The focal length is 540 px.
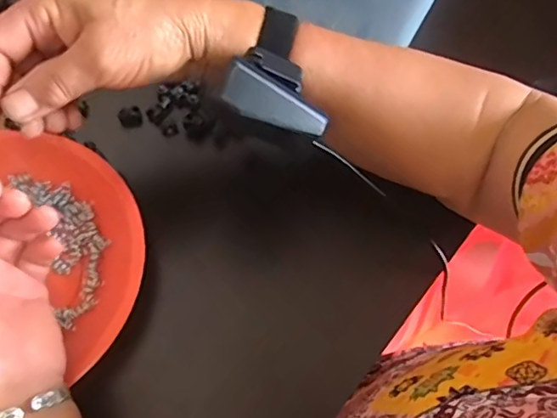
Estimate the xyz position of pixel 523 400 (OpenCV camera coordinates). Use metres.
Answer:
(0.101, 0.079, 0.223)

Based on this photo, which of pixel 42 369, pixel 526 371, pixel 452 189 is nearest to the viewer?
pixel 526 371

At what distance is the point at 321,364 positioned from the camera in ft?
1.69

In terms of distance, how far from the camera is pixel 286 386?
51.3 cm

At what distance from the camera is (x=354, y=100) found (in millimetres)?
324

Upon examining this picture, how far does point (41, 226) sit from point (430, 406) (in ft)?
0.74

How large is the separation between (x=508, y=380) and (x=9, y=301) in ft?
0.83

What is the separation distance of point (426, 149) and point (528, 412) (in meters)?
0.17

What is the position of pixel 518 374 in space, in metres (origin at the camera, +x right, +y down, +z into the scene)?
(0.107, 0.074, 0.242)

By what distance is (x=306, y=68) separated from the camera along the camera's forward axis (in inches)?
12.55

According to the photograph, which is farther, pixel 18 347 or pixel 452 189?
pixel 452 189

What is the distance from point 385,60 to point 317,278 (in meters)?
0.24

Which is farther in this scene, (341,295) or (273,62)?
(341,295)

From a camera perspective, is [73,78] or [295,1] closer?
[73,78]

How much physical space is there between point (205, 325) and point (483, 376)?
31.1 centimetres

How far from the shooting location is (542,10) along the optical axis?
1.785 ft

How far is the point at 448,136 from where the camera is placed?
0.33 metres

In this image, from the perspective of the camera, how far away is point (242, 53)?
30.8 cm

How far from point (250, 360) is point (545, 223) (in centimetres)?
32.0

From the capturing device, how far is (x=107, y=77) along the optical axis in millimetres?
287

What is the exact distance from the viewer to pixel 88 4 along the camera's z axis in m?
0.28

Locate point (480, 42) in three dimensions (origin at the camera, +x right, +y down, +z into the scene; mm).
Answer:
(221, -183, 595)

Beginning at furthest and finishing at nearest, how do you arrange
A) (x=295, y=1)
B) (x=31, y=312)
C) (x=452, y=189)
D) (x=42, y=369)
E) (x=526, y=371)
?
(x=295, y=1) > (x=452, y=189) > (x=31, y=312) > (x=42, y=369) > (x=526, y=371)
